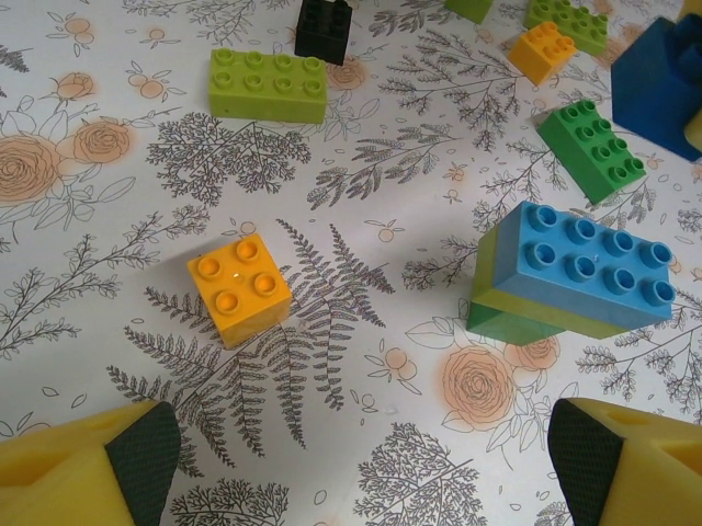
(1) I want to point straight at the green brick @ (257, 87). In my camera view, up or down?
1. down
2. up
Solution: 2. up
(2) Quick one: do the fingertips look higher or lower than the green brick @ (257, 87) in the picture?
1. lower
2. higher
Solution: 1. lower
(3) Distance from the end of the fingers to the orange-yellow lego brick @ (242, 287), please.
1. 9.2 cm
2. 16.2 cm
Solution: 1. 9.2 cm
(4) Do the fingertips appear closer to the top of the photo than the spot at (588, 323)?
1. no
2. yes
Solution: 1. no
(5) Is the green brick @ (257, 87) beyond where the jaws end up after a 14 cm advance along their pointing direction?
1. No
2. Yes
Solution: 2. Yes
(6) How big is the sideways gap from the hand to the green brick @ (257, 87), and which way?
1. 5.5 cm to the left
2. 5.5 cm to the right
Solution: 1. 5.5 cm to the left
